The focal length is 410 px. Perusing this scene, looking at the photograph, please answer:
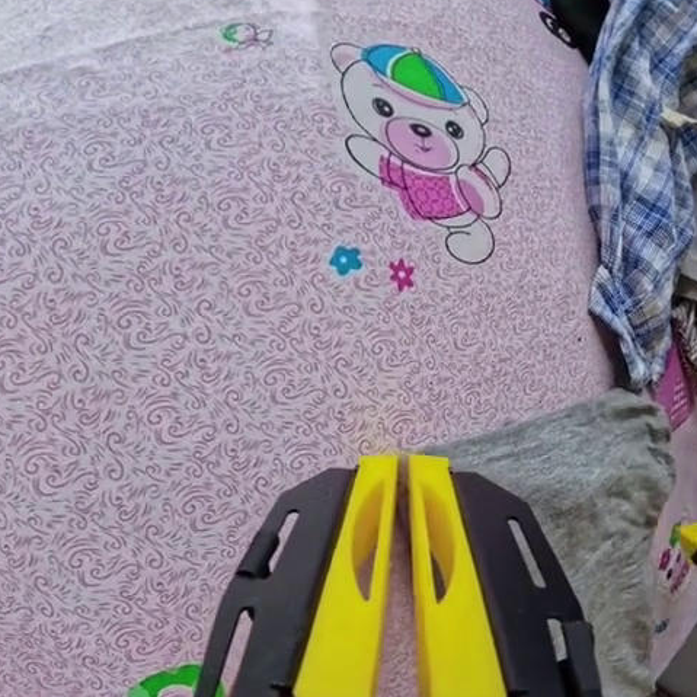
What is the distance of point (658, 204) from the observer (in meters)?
0.30

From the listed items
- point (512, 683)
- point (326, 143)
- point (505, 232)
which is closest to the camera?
point (512, 683)

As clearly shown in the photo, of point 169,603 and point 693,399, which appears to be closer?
point 169,603

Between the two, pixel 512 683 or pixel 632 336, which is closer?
pixel 512 683

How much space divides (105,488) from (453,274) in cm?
23.1

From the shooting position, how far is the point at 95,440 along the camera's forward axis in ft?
0.54

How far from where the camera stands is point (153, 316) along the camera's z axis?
0.19 m

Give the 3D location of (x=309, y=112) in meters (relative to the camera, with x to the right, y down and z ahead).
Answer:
(-0.024, -0.141, 0.232)

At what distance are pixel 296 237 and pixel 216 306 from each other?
56mm

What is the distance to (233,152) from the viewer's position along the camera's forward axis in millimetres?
212

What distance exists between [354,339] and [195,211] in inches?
4.18

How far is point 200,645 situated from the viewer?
16.8cm

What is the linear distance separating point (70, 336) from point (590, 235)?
0.39 metres

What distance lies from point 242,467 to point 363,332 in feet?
0.32

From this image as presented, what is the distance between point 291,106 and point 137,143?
3.45 inches

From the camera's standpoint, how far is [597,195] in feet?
1.07

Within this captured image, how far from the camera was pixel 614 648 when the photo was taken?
1.007ft

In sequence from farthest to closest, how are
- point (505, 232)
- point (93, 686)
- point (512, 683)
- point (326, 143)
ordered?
point (505, 232) → point (326, 143) → point (93, 686) → point (512, 683)

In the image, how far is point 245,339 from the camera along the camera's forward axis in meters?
0.21

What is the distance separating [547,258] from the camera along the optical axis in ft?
1.01

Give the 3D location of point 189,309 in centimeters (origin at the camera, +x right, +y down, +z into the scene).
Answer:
(-7.6, -2.2, 19.5)

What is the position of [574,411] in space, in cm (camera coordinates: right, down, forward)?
(17.6, 4.1, 29.0)

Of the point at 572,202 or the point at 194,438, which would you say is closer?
the point at 194,438
